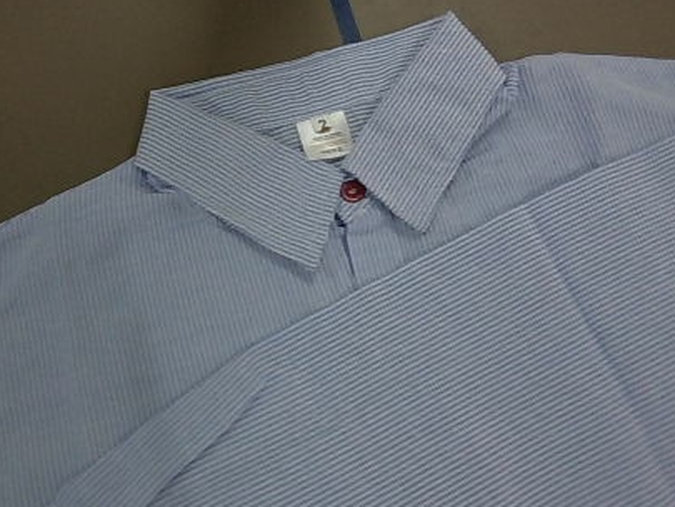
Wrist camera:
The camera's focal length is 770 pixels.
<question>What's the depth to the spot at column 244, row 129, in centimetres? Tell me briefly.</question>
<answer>Somewhere near 38.5 cm.</answer>
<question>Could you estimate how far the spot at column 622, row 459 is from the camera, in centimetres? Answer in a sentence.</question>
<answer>That's 35.2 cm.</answer>
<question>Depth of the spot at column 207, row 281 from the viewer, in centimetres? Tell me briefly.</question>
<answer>37.1 cm, roughly.</answer>
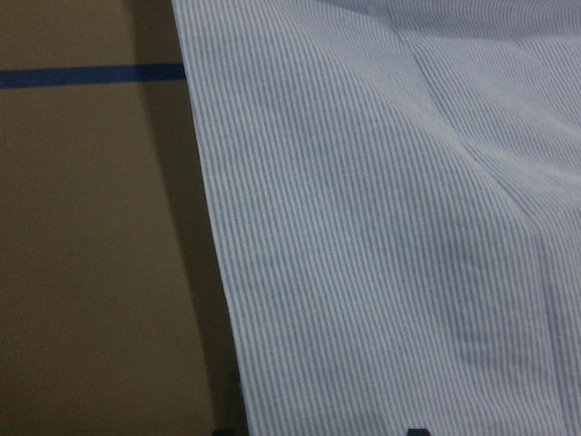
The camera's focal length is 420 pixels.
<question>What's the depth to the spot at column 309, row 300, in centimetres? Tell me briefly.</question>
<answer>Somewhere near 17.0 cm.</answer>
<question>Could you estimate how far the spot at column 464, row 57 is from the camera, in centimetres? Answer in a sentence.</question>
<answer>That's 24.5 cm.</answer>
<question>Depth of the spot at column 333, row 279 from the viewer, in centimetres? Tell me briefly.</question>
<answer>17.5 cm, roughly.</answer>
